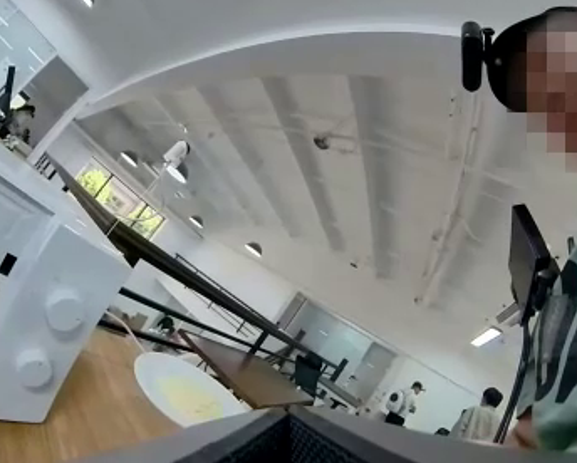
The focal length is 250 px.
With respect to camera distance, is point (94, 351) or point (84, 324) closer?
point (84, 324)

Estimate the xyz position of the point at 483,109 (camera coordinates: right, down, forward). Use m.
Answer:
(1.615, -1.081, 1.810)

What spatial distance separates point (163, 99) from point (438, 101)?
4.867 m

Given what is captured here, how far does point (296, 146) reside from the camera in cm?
420.2

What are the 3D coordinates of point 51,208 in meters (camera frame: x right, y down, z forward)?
(-0.227, -0.032, 0.193)

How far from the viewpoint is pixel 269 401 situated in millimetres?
951

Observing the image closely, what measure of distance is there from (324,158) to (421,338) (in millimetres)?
4372

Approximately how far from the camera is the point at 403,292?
561.8cm

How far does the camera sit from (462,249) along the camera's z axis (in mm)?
3500

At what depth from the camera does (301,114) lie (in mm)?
3678

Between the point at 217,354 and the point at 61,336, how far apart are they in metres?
1.118

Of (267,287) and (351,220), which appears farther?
(267,287)

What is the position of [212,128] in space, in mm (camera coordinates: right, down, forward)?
(-1477, -2076, 4878)

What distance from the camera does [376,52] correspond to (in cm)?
94.7

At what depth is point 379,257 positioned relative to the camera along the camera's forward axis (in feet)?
17.441

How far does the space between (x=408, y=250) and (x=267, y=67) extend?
4.248 meters

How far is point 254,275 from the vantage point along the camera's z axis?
6453 millimetres

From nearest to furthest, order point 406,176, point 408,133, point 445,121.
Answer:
point 445,121
point 408,133
point 406,176

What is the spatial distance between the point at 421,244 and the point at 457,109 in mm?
2747

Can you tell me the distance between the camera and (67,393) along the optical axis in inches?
10.46

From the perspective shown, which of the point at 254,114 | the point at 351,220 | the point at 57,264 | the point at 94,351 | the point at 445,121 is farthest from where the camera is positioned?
the point at 351,220

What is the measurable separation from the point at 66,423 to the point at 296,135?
4278 mm
